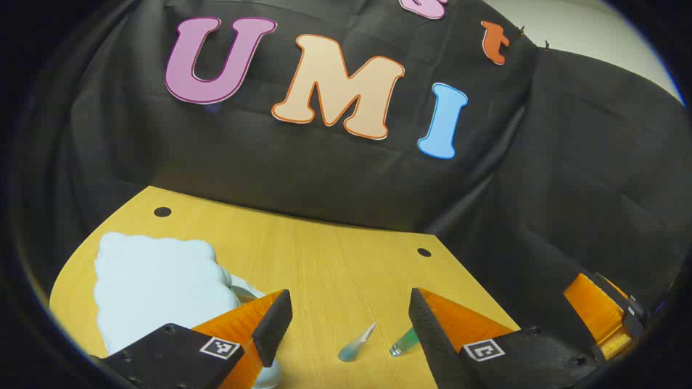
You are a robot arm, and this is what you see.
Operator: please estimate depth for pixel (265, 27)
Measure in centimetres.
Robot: 41 centimetres.
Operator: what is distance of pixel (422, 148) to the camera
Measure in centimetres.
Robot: 70 centimetres.
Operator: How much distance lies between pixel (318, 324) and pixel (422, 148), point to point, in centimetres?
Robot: 63 centimetres.
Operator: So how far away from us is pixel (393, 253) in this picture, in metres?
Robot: 0.67 metres.
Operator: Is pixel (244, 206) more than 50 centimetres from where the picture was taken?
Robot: Yep.
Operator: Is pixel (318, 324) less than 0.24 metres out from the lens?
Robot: Nope.
